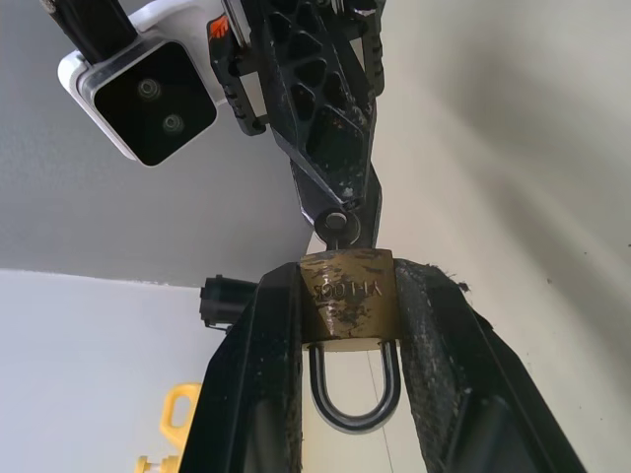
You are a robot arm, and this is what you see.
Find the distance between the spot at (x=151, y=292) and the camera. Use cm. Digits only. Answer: 90.8
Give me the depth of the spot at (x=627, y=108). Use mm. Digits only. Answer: 161
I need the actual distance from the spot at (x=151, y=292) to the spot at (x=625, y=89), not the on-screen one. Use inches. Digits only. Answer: 36.3
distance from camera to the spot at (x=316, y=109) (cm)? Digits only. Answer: 10.1
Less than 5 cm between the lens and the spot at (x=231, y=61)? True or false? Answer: false
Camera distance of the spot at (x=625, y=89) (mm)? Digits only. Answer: 163
